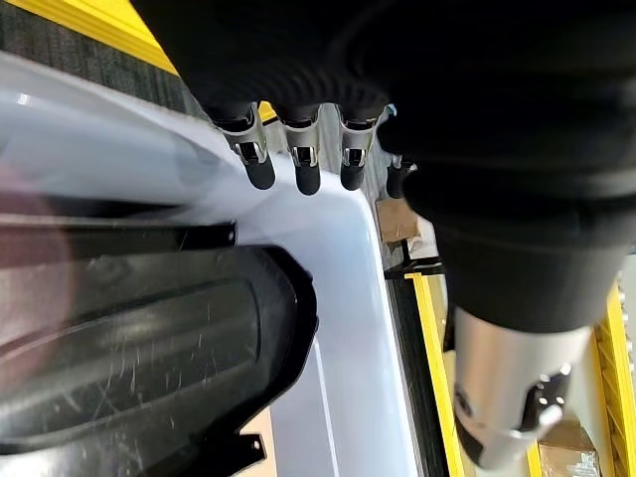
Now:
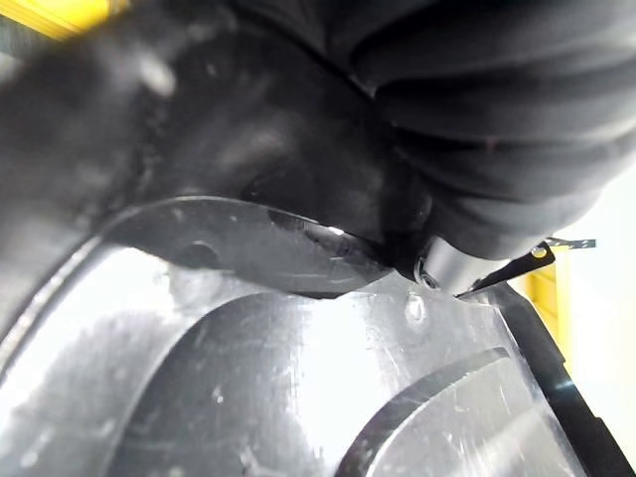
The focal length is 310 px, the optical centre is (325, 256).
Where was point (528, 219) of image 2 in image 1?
moved
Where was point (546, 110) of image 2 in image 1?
moved
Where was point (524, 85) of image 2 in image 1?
moved
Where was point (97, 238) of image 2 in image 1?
moved
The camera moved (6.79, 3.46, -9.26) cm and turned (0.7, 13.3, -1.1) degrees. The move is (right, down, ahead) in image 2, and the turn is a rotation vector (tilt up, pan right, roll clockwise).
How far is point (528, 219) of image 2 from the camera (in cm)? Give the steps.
Match in image 1: it moved, so can't triangulate
Depth by eye ≈ 9.1 cm
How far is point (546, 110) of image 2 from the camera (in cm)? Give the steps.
Match in image 1: it moved, so can't triangulate
Depth by eye ≈ 6.4 cm
